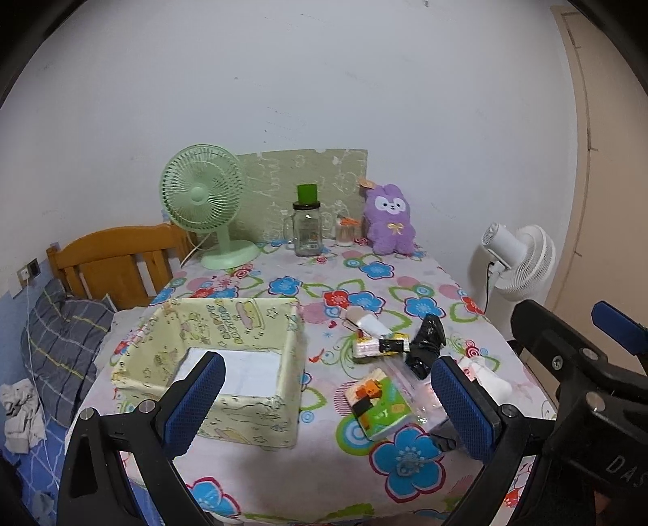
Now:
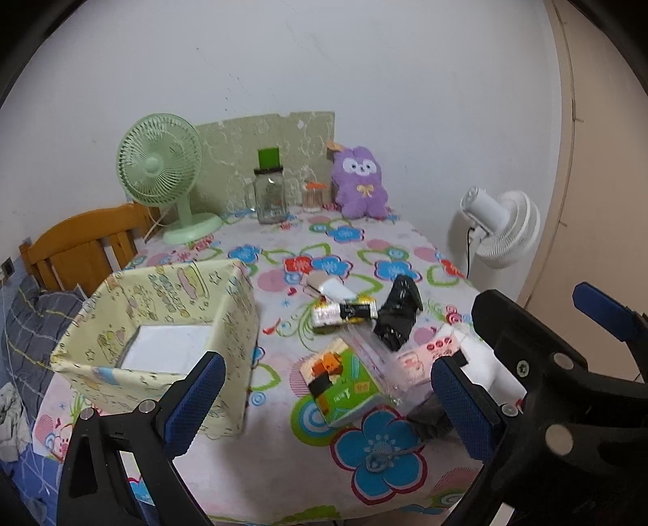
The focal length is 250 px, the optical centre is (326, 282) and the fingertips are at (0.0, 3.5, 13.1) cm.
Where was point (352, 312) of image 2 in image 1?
[388, 346]
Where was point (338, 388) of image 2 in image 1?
[377, 409]
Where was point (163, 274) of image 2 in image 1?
[221, 305]
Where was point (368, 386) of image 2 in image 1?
[403, 408]
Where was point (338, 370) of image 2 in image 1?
[378, 394]
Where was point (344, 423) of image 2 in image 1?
[380, 437]
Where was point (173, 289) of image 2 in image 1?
[230, 319]
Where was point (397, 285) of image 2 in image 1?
[425, 323]
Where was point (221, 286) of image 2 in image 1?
[278, 320]
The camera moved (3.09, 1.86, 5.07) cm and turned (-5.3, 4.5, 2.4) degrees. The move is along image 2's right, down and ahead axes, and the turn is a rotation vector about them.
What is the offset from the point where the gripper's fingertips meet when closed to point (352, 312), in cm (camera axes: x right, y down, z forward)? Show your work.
In image 1: (388, 346)
Lens distortion: too large to triangulate
Depth by eye ≈ 26.9 cm
Right of the camera = (x - centre x) · depth / focal length = (352 - 326) · 26.9 / 250 = 2.8 cm
Down from the camera = (y - centre y) · depth / focal length = (312 - 282) · 26.9 / 250 = 3.2 cm
From the fingertips = (right, down, depth) - fingertips = (2.8, 3.2, 26.9) - (0.0, 3.5, 13.1) = (2.8, -0.3, 13.8) cm
Between the fingers? no
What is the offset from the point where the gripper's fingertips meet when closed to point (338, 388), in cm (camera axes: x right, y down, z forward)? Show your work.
In image 1: (377, 409)
Lens distortion: too large to triangulate
Depth by eye ≈ 20.3 cm
Right of the camera ≈ 1.0 cm
Down from the camera ≈ 9.2 cm
From the fingertips = (right, down, depth) - fingertips = (1.0, 9.2, 20.3) - (0.0, 3.5, 13.1) = (1.0, 5.7, 7.2) cm
Between the fingers? no
